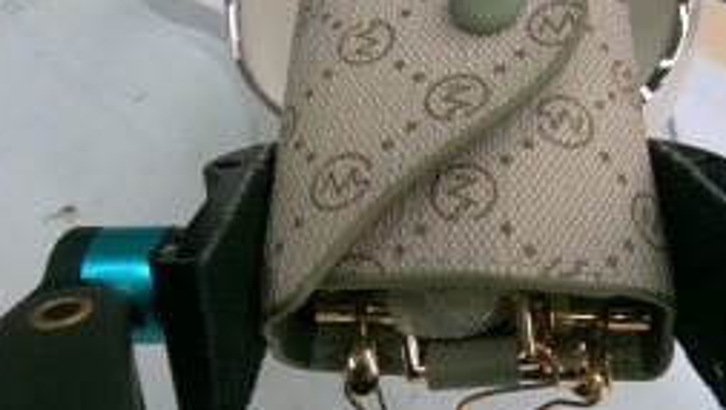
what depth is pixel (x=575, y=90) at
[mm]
Around 92 mm
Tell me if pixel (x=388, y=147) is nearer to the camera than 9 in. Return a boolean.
True
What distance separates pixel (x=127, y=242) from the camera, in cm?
Around 8.7 cm
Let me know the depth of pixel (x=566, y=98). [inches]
Around 3.6 in
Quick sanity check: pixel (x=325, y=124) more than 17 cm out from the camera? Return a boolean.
False
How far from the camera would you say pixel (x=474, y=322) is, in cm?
Around 8.9 cm
